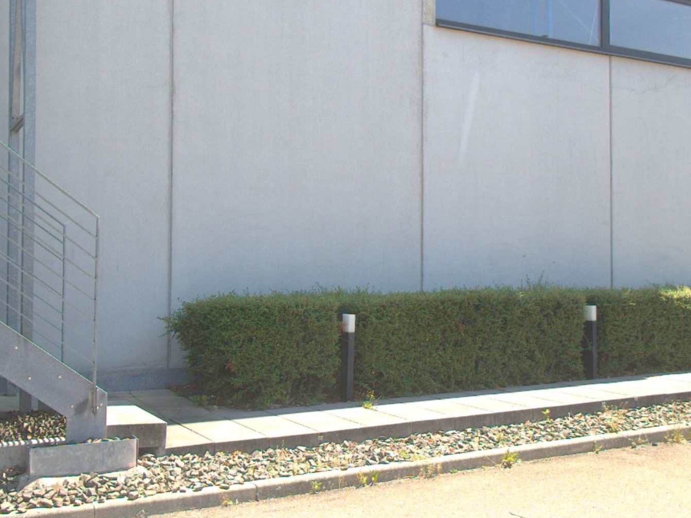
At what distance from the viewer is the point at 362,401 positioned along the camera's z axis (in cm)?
712

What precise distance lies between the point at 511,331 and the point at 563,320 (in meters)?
0.63

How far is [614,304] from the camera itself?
8827 millimetres

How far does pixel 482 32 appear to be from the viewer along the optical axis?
9.55m

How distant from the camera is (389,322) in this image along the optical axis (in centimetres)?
745

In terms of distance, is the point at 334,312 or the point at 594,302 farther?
the point at 594,302

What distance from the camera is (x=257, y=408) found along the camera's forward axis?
6.86 m

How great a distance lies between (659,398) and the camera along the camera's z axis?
769cm

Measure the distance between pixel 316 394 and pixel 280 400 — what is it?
39 centimetres

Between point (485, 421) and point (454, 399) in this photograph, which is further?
point (454, 399)

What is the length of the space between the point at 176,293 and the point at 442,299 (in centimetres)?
247

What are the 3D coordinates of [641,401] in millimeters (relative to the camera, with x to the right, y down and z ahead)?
(2647, 1209, 7596)

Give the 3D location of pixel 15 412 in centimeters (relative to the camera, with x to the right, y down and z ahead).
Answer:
(-241, 107, 597)

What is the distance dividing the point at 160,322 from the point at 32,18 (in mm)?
2837

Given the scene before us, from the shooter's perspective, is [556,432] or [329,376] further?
[329,376]

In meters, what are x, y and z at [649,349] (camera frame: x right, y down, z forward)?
(3.27, 0.93, 9.15)

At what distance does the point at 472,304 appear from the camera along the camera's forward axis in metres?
7.92

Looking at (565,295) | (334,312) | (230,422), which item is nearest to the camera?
(334,312)

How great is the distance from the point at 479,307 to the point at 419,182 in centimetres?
176

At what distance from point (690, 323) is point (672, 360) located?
1.54ft

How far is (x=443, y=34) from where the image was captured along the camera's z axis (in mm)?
9286

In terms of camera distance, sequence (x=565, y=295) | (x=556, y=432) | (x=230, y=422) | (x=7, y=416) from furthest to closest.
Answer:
(x=565, y=295)
(x=230, y=422)
(x=556, y=432)
(x=7, y=416)

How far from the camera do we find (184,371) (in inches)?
303
